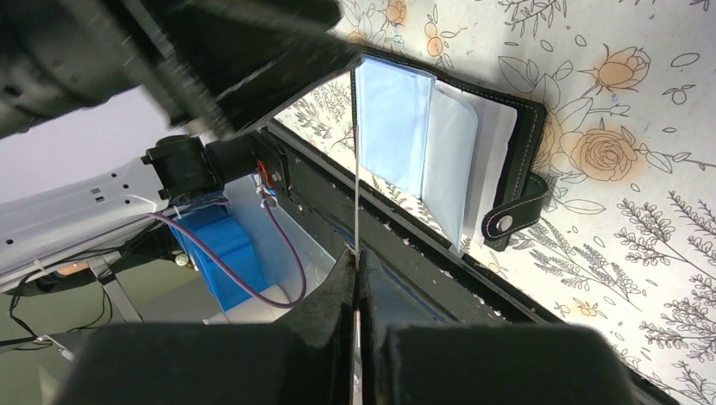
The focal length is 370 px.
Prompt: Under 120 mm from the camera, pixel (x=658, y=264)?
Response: No.

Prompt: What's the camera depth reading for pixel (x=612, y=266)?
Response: 195 mm.

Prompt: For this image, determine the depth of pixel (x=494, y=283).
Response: 275 mm.

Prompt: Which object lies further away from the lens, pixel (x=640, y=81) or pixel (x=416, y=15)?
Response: Pixel (x=416, y=15).

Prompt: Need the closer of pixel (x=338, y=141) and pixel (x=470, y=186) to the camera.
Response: Pixel (x=470, y=186).

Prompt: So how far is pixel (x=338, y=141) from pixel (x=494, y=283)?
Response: 193 mm.

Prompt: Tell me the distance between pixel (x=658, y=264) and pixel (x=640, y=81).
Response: 87 mm.

